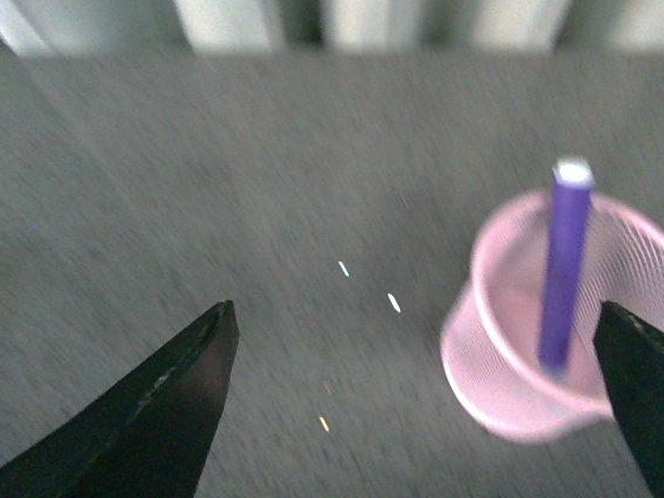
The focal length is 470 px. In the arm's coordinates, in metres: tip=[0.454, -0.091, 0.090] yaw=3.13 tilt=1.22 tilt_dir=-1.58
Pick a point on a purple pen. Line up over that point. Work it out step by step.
Purple pen: at (571, 191)
Where the gripper would land: (375, 480)
Gap right in the picture ≈ 0.068 m
Gap up in the picture ≈ 0.074 m
Picture right, in the arm's axes = (cos(yaw), sin(yaw)) = (cos(3.13), sin(3.13)) = (-1.000, 0.012)
Picture up, in the arm's axes = (-sin(yaw), cos(yaw)) = (-0.012, -1.000)
Move = gap right * picture right + gap up * picture up = 0.068 * (-1.000, 0.012) + 0.074 * (-0.012, -1.000) = (-0.069, -0.073) m
Goal = tip + move = (0.454, -0.091) + (-0.069, -0.073) = (0.385, -0.164) m
Distance to move = sqrt((-0.069)^2 + (-0.073)^2) = 0.100 m
Lined up before the move (within 0.02 m)? 0.100 >= 0.02, so no
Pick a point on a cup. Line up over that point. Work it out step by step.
Cup: at (636, 267)
Where the gripper would land: (375, 480)
Gap right in the picture ≈ 0.107 m
Gap up in the picture ≈ 0.064 m
Picture right, in the arm's axes = (cos(yaw), sin(yaw)) = (cos(3.13), sin(3.13)) = (-1.000, 0.012)
Picture up, in the arm's axes = (-sin(yaw), cos(yaw)) = (-0.012, -1.000)
Move = gap right * picture right + gap up * picture up = 0.107 * (-1.000, 0.012) + 0.064 * (-0.012, -1.000) = (-0.108, -0.063) m
Goal = tip + move = (0.454, -0.091) + (-0.108, -0.063) = (0.346, -0.154) m
Distance to move = sqrt((-0.108)^2 + (-0.063)^2) = 0.125 m
Lined up before the move (within 0.02 m)? 0.125 >= 0.02, so no
